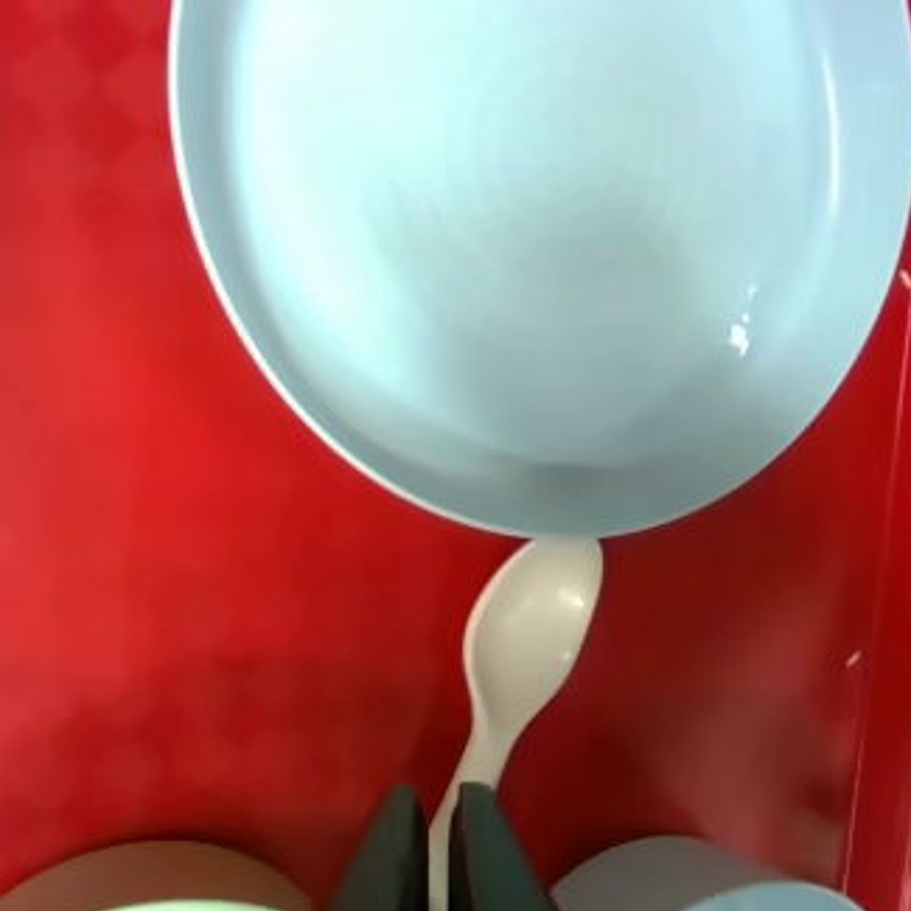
What about the light-blue bowl seen at 548,206, within 30 cm of the jaw tips?
A. No
B. Yes
B. Yes
Operator check: the white spoon seen at 536,604 left or right of TCP?
A. right
B. left
A. right
How far should I advance the hand so its fingertips are level with the white spoon seen at 536,604?
A. 19 cm
B. 12 cm
C. 30 cm
D. 8 cm
B. 12 cm
